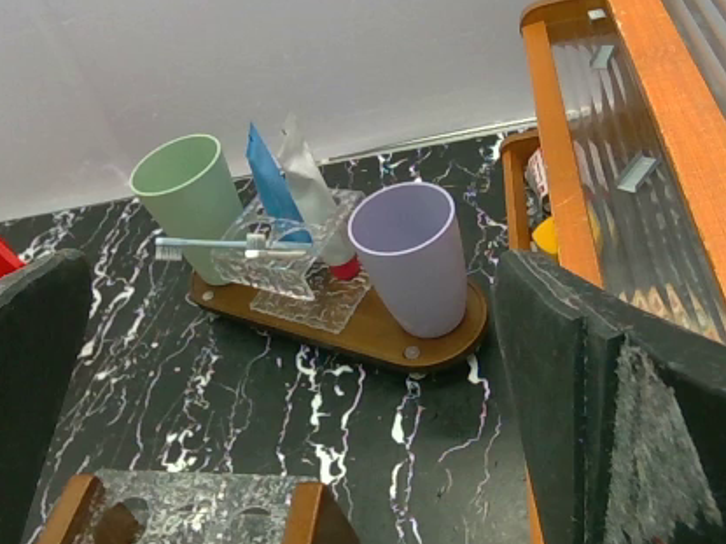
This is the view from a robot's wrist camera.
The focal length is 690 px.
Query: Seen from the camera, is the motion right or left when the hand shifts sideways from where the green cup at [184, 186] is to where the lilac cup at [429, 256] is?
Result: Right.
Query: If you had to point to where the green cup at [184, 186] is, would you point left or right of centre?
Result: Left.
